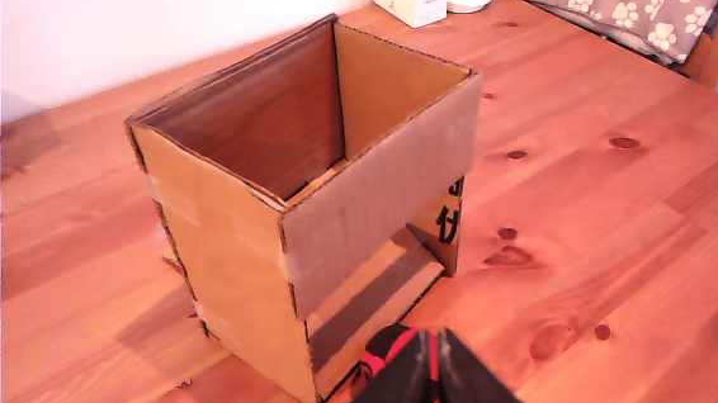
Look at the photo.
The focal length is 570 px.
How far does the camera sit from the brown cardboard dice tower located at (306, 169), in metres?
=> 0.402 m
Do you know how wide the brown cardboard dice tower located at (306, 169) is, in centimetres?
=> 18.1 cm
